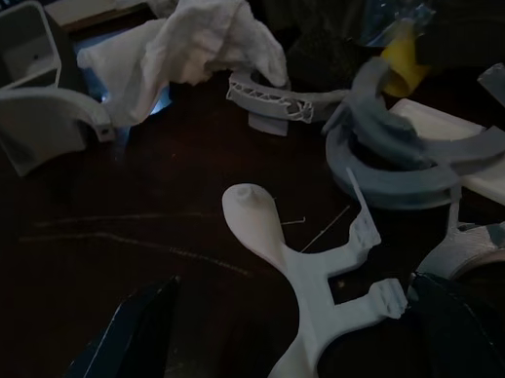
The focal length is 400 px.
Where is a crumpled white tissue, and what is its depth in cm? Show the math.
Location: (195, 40)
Opposite edges: (97, 76), (269, 31)
Size in pixels = √((269 − 97)² + (76 − 31)²) = 178 px
True size ≈ 8.2 cm
Depth = focal length × true size / size in pixels = 400 × 8.2 / 178 = 18.4 cm
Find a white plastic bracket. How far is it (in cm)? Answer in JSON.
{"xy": [297, 293], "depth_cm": 12.2}
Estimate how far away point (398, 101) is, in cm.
16.6
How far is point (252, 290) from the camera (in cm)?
13.3
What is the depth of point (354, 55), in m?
0.165
